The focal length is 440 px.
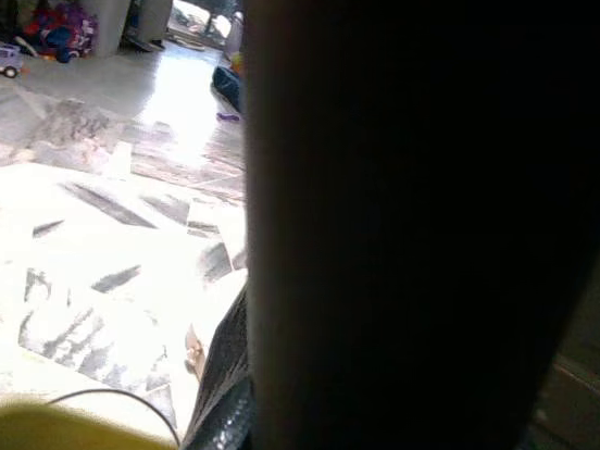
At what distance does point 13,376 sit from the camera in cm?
86.5

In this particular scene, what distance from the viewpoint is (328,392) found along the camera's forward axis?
2.69 inches

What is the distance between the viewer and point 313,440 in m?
0.071

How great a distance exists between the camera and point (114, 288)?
1.148 m

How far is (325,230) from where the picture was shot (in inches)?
2.42

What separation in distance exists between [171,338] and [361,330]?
3.600ft

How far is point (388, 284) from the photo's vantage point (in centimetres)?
6.2

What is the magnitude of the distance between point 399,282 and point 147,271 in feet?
4.176

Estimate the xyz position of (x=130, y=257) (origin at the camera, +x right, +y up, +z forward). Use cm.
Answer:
(-48.8, -9.2, 127.8)

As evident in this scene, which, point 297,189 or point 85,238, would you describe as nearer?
point 297,189

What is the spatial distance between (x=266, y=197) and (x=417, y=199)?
0.069 ft

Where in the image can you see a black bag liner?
(220, 423)

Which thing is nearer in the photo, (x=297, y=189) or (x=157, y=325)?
(x=297, y=189)

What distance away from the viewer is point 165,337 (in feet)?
3.528

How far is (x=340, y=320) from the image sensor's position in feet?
0.212

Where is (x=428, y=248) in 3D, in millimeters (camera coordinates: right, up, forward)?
(17, -3, 61)

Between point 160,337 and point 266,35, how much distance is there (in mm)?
1104

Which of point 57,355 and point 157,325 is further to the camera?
point 157,325
